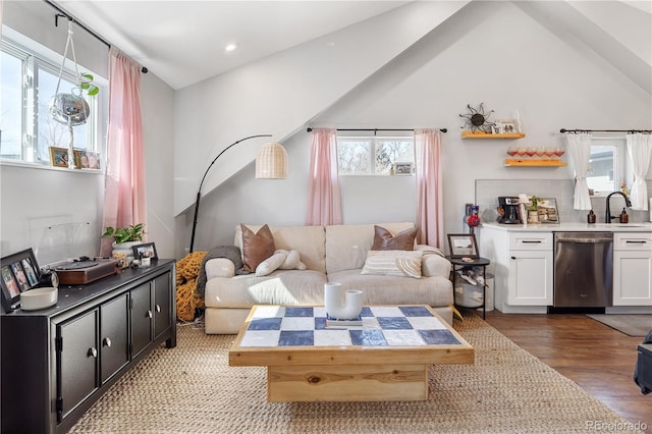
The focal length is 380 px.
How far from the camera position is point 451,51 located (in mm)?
4312

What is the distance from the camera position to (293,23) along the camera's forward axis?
3.55 metres

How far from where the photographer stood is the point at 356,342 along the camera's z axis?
1960 millimetres

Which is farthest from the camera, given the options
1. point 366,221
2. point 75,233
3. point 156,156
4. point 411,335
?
point 366,221

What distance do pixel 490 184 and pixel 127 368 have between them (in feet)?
13.0

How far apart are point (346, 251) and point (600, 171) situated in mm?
3196

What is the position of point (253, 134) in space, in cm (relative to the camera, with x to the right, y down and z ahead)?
(-78, -88, 405)

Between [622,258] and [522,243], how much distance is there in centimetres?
99

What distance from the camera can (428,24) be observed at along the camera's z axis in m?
3.87

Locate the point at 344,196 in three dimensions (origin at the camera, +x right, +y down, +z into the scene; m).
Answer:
(0.22, -0.24, 4.34)

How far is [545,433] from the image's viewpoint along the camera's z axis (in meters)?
1.85

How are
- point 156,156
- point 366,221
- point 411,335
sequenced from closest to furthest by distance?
point 411,335 → point 156,156 → point 366,221

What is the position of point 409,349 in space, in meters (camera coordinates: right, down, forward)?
(0.41, 0.66, 1.89)

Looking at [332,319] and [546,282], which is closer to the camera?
[332,319]

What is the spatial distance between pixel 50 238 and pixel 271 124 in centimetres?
232

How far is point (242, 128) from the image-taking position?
4059mm

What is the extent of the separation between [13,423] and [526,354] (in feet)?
9.97

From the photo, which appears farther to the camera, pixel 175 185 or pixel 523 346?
pixel 175 185

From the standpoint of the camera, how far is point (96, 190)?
2.77m

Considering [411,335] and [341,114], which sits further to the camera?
[341,114]

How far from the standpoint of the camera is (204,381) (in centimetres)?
238

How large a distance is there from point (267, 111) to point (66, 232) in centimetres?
226

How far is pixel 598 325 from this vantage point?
3449 mm
